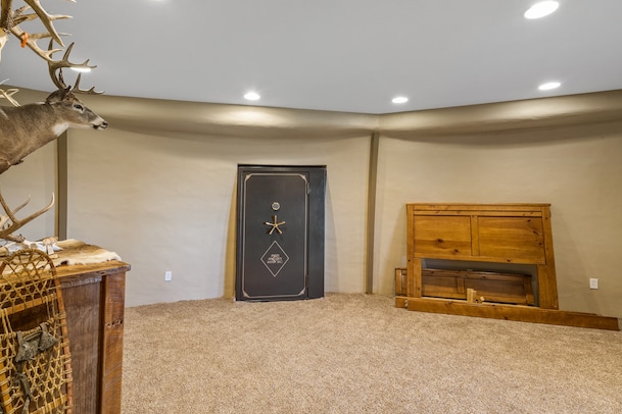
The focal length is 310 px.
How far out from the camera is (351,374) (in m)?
2.26

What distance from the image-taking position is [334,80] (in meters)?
3.10

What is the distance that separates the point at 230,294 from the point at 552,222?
13.7 feet

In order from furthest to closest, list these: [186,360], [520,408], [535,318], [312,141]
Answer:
[312,141] > [535,318] > [186,360] > [520,408]

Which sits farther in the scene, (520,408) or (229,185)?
(229,185)

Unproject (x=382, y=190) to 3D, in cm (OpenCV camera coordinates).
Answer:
(102, -24, 442)

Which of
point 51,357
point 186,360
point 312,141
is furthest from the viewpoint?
point 312,141

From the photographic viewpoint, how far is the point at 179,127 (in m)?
3.90

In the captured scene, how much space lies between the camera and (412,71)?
9.52ft

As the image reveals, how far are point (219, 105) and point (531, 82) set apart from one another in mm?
3411

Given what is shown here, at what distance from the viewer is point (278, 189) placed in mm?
4185

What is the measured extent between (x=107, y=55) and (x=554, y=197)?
495 centimetres

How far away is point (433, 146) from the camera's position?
4256mm

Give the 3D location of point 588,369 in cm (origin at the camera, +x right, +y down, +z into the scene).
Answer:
(215, 126, 239)

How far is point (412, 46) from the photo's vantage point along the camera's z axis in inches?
96.9

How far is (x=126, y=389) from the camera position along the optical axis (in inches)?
79.9

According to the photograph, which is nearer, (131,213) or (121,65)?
(121,65)

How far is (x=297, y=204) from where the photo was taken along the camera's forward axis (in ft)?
13.8

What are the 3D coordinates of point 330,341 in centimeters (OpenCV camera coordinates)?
(18, 124, 283)

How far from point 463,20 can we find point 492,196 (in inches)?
100

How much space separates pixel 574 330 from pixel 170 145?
5.04m

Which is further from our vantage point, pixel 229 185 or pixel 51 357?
pixel 229 185

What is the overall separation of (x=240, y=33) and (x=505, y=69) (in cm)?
236
